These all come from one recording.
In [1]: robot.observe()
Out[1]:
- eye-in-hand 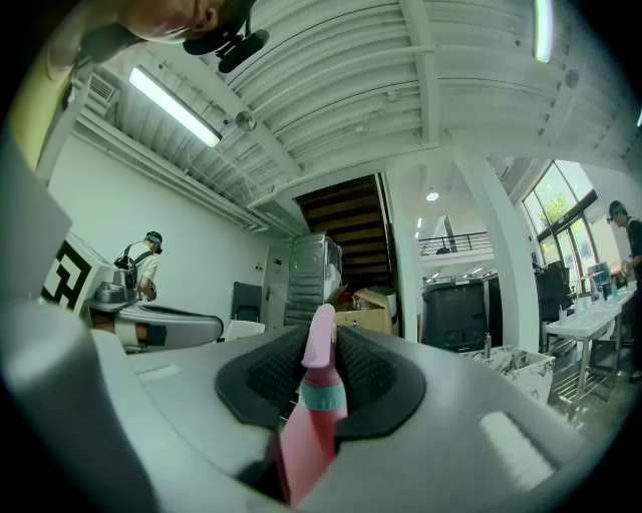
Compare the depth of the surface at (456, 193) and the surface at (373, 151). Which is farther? The surface at (456, 193).
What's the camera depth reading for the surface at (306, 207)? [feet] 8 feet.
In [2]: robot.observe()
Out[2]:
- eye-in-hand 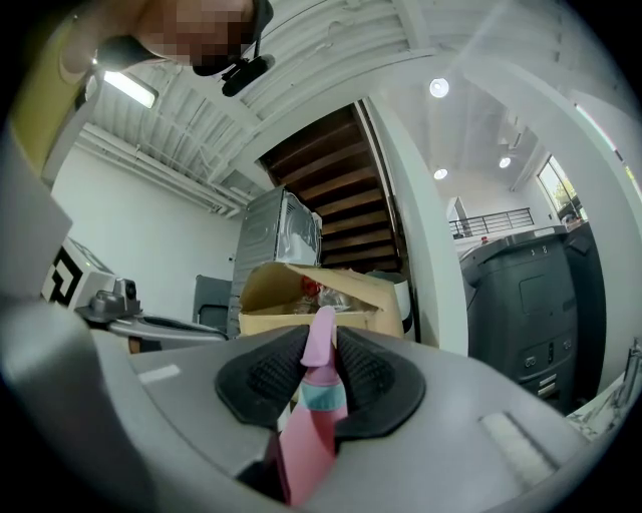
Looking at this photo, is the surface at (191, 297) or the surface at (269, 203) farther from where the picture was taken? The surface at (191, 297).
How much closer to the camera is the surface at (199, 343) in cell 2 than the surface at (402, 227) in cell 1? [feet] 4 feet.
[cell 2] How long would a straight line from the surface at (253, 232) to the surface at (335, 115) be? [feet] 5 feet.
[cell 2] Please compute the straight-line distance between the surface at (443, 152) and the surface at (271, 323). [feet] 19 feet.
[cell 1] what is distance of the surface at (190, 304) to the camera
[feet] 6 feet.
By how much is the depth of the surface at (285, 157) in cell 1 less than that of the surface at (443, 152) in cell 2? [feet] 6 feet.
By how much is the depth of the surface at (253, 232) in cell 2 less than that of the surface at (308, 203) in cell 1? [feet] 4 feet.
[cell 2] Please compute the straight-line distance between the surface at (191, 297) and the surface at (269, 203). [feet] 6 feet.
